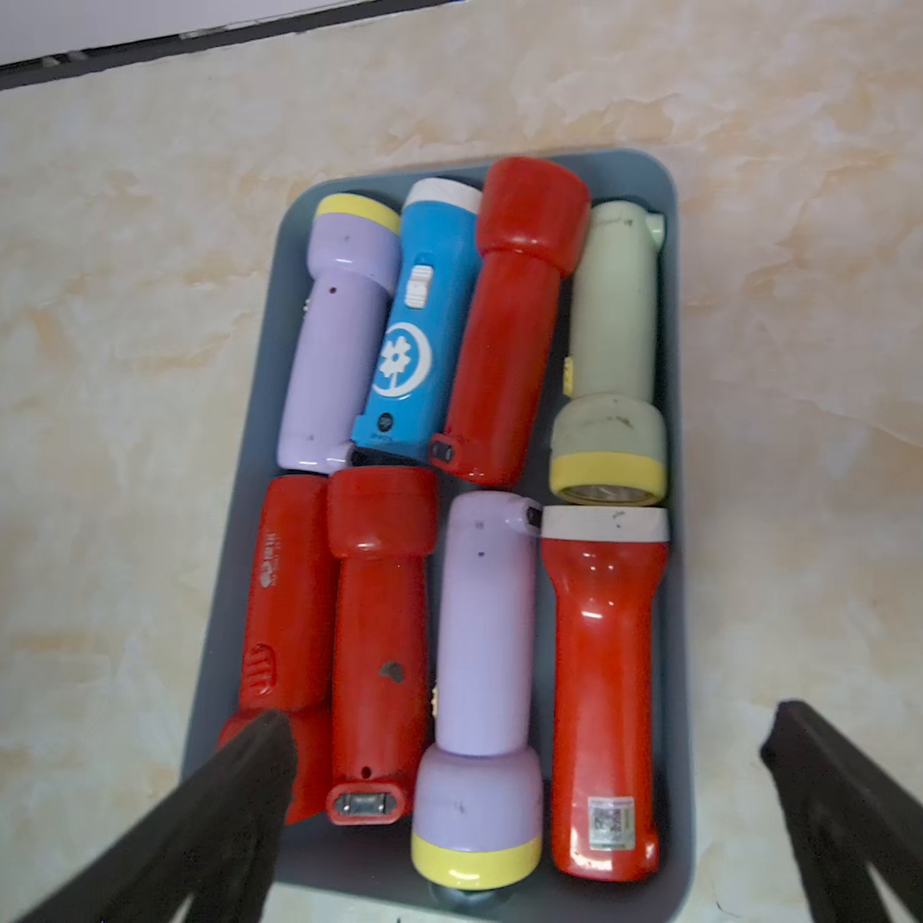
The end effector reaches the blue flashlight near (400, 421) with its fingertips after moving 2.3 inches left, 0.0 inches up and 5.4 inches forward.
Centering the tool tip on the lilac flashlight near (354, 254) calls for a sideways translation of 3.3 inches left.
The remaining forward travel before the fingers are even with the red flashlight near (533, 206) is 6.5 inches.
Aligning the claw with the grey-blue tray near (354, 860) in the gripper's own frame takes 2.7 inches left and 4.8 inches down.
The remaining forward travel before the fingers are even with the lilac flashlight near (354, 254) is 7.0 inches.
The horizontal and vertical correction to target the red flashlight near (533, 206) is 0.1 inches left and 3.0 inches up.
